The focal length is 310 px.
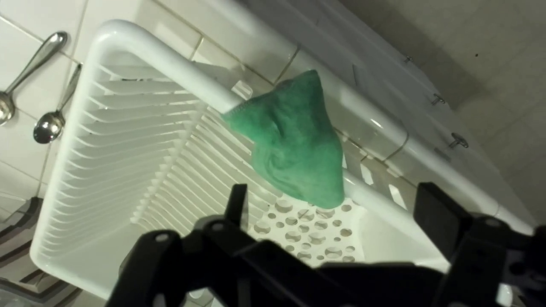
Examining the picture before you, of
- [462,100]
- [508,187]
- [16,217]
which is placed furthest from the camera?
[462,100]

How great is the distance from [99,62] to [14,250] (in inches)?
13.72

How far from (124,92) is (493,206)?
42.7cm

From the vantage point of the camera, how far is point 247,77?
33.5cm

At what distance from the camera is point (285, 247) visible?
1.500 feet

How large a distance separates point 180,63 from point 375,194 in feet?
0.594

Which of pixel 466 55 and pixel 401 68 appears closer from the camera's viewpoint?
pixel 401 68

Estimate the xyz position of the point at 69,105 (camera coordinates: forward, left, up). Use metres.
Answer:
(0.385, 0.252, 0.061)

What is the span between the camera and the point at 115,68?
0.746 feet

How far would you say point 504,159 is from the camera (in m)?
1.370

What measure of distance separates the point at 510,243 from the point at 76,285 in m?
0.455

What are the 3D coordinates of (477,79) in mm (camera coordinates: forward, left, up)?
(1197, -772, 292)

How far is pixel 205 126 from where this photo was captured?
0.357 meters

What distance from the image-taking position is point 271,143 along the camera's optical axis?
22.7 centimetres

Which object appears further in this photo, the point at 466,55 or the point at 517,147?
the point at 517,147

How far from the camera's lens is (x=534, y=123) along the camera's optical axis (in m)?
1.262

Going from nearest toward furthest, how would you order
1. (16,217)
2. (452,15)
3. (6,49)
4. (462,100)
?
1. (6,49)
2. (16,217)
3. (452,15)
4. (462,100)

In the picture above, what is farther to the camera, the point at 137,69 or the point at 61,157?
the point at 61,157

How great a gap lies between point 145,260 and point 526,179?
176.0cm

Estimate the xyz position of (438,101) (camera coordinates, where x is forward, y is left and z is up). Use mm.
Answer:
(694, -362, 120)

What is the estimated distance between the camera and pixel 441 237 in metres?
0.137

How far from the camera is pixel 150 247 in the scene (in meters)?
0.101

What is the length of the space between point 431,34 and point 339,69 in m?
0.934
